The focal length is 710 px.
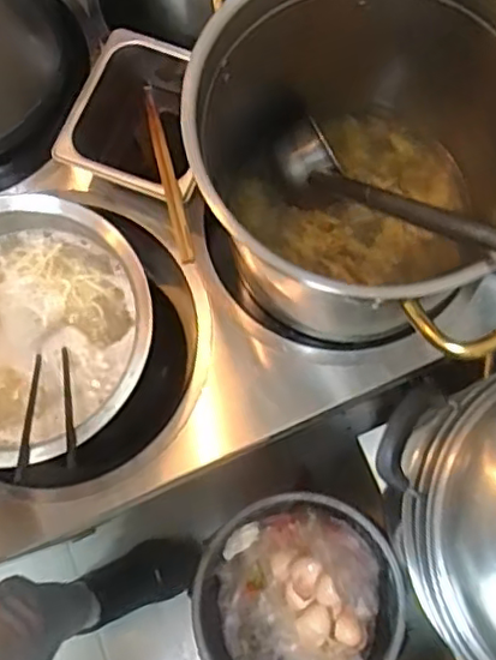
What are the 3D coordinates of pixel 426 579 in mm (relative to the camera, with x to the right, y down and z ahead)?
(153, 211, 617)

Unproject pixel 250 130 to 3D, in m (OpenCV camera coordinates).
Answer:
(0.003, -0.230, 0.807)

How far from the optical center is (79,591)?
1.121 metres

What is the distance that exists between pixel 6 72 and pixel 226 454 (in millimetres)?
484

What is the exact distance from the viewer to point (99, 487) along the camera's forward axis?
807 millimetres

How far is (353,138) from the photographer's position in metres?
0.844

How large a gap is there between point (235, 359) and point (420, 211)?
32.9 cm

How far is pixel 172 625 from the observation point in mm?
1246

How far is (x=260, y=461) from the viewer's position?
126.9 cm

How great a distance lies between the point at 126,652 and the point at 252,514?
17.83 inches

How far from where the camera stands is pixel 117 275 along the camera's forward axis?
0.778 meters

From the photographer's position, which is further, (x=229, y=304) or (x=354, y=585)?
(x=354, y=585)

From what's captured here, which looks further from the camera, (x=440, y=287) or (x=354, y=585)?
(x=354, y=585)

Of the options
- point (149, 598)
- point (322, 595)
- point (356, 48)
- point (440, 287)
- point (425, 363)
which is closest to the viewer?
point (440, 287)

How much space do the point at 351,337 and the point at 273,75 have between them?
298mm

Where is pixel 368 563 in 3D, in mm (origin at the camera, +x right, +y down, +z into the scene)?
(171, 329, 1029)

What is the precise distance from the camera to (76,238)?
788 millimetres

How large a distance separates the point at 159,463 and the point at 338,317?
0.844 feet

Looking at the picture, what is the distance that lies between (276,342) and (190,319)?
4.48 inches

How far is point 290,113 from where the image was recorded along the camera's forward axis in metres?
0.809

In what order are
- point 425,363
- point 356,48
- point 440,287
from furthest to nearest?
point 425,363
point 356,48
point 440,287

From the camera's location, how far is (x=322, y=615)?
97.7 cm

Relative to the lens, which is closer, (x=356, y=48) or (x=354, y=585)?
(x=356, y=48)
